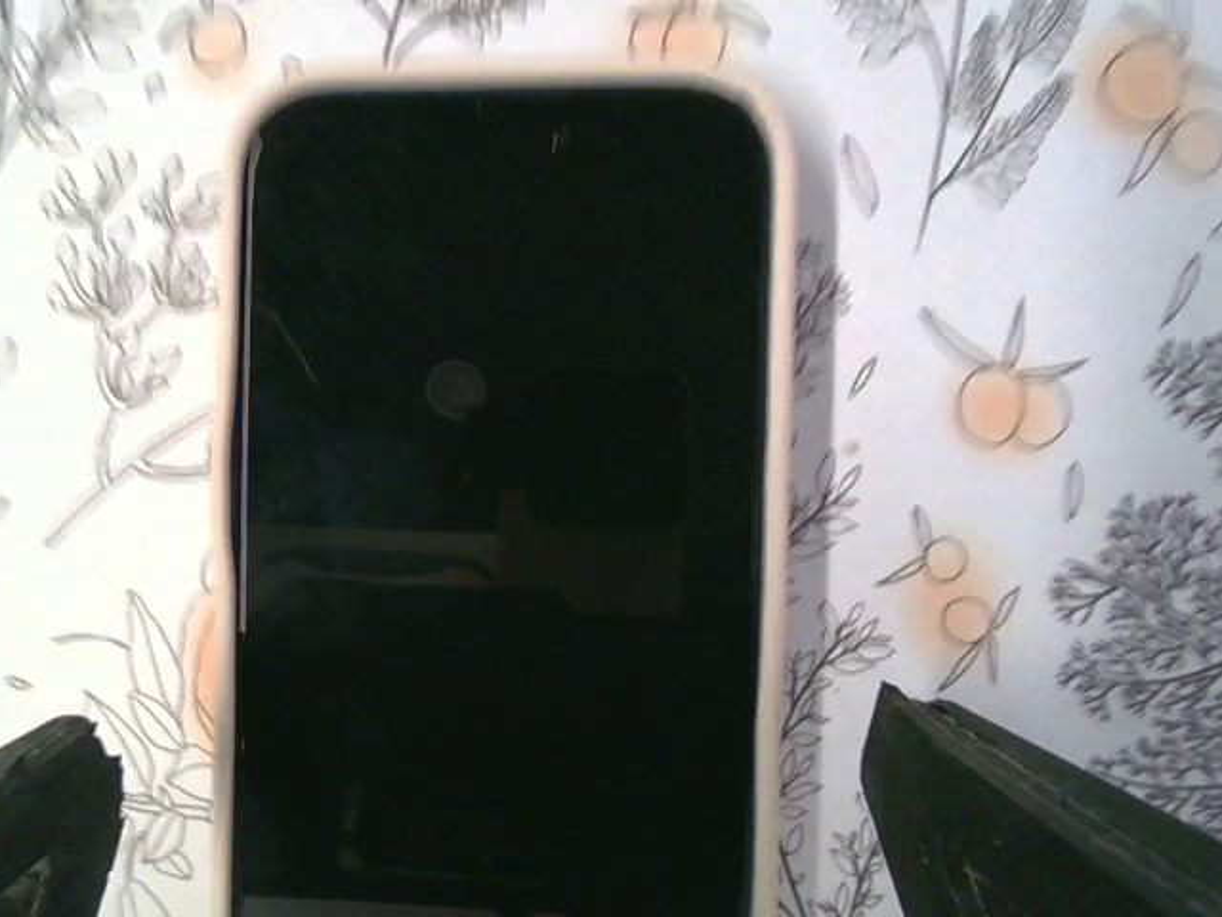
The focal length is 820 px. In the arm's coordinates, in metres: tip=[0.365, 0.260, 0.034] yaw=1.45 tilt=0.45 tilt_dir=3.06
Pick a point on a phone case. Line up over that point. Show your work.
Phone case: pixel (463, 75)
Going straight down, the gripper lands at: (514, 706)
Offset right in the picture ≈ -0.007 m
Offset up in the picture ≈ 0.091 m
Picture right, in the arm's axes = (cos(yaw), sin(yaw)) = (cos(1.45), sin(1.45)) = (0.121, 0.993)
Picture up, in the arm's axes = (-sin(yaw), cos(yaw)) = (-0.993, 0.121)
Move = offset right × picture right + offset up × picture up = -0.007 × (0.121, 0.993) + 0.091 × (-0.993, 0.121) = (-0.091, 0.004) m
New position = tip + move = (0.365, 0.260) + (-0.091, 0.004) = (0.274, 0.264) m
Distance to move = √((-0.091)² + 0.004²) = 0.091 m
Lined up before moving (within 0.02 m)? 0.091 ≥ 0.02, so no
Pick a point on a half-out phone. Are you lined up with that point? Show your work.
Half-out phone: pixel (514, 237)
Going straight down, the gripper lands at: (514, 706)
Offset right in the picture ≈ 0.000 m
Offset up in the picture ≈ 0.066 m
Picture right, in the arm's axes = (cos(yaw), sin(yaw)) = (cos(1.45), sin(1.45)) = (0.121, 0.993)
Picture up, in the arm's axes = (-sin(yaw), cos(yaw)) = (-0.993, 0.121)
Move = offset right × picture right + offset up × picture up = 0.000 × (0.121, 0.993) + 0.066 × (-0.993, 0.121) = (-0.066, 0.008) m
New position = tip + move = (0.365, 0.260) + (-0.066, 0.008) = (0.299, 0.268) m
Distance to move = √((-0.066)² + 0.008²) = 0.066 m
Lined up (within 0.02 m)? 0.066 ≥ 0.02, so no
